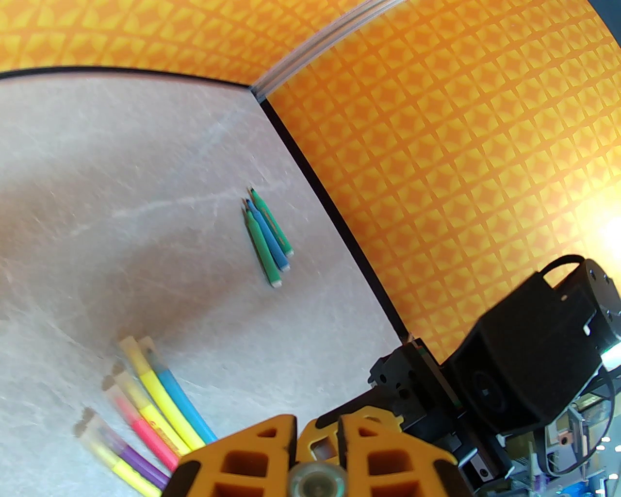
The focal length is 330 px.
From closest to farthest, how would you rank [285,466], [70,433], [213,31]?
[285,466] < [70,433] < [213,31]

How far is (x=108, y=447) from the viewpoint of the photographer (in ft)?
0.608

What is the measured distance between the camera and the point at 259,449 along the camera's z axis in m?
0.067

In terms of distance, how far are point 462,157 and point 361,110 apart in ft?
0.817

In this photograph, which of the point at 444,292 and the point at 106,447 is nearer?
the point at 106,447

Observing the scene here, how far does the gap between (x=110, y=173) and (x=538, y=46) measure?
33.02 inches

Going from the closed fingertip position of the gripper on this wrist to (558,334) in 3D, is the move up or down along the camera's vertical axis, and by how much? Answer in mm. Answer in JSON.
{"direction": "up", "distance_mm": 23}

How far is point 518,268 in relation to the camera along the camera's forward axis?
63.3 centimetres

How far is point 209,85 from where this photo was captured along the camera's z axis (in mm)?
555

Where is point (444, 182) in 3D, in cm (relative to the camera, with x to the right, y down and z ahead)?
(29.6, -17.1, 65.3)

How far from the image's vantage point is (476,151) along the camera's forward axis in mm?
601

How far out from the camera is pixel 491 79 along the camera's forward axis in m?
0.529

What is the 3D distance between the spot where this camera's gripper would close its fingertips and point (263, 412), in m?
0.284

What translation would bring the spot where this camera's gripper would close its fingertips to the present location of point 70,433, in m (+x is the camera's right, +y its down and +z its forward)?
(-0.183, 0.091, 0.079)

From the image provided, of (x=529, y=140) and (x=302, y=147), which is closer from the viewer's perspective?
(x=529, y=140)

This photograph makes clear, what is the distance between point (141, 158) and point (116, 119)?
73mm

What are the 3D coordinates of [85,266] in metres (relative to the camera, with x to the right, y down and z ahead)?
(-0.208, 0.005, 0.248)

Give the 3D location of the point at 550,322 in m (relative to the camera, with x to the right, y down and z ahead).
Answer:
(0.077, 0.019, 0.079)

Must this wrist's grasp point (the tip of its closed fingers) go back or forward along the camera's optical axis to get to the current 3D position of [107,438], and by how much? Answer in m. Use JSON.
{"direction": "forward", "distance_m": 0.100}

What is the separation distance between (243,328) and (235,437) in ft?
1.032

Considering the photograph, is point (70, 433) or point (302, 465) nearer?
point (302, 465)

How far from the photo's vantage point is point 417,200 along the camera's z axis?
2.268 ft

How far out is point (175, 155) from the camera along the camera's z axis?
1.328 ft

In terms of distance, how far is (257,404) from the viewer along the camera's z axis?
34.0 centimetres

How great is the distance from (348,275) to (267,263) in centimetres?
24.4

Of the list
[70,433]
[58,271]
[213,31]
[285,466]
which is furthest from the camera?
[213,31]

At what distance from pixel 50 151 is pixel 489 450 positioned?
1.468 ft
